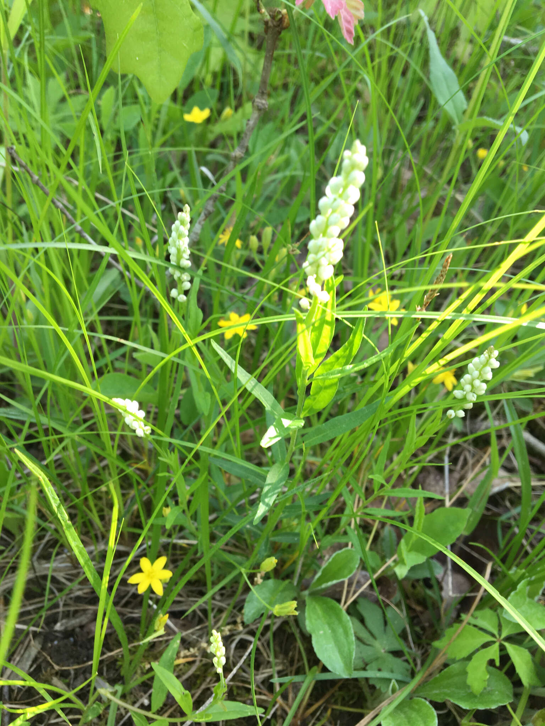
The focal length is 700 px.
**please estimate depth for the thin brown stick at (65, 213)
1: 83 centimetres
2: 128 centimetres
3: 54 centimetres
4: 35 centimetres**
4

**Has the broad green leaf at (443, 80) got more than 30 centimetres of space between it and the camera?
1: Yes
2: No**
1

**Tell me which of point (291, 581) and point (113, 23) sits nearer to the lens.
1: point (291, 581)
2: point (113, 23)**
2

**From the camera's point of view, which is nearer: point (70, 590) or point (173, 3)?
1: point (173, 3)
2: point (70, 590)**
1

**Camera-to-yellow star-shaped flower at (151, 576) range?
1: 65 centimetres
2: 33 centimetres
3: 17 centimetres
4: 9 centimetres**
2

